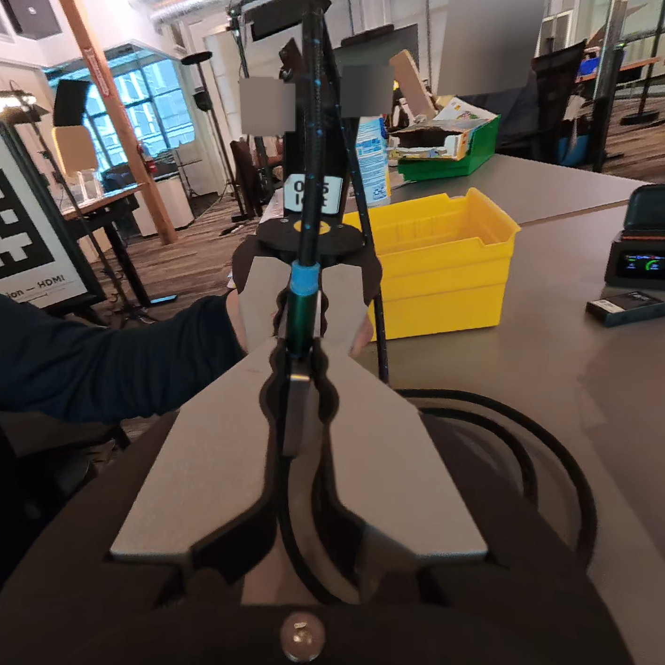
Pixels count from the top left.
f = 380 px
I need to know which is nearer the camera, the spot at (28, 47) or the spot at (262, 427). -> The spot at (262, 427).
Which has more distance from the camera: the spot at (246, 34) or the spot at (582, 43)? -> The spot at (582, 43).
depth of the spot at (134, 349)
Measure in metres. -> Around 0.40 m.
So how far away from us is the spot at (659, 92) in this picture, in metres? -> Around 5.77 m.
Could you check if the spot at (105, 10) is closer to the camera than 2.1 m? -> No.
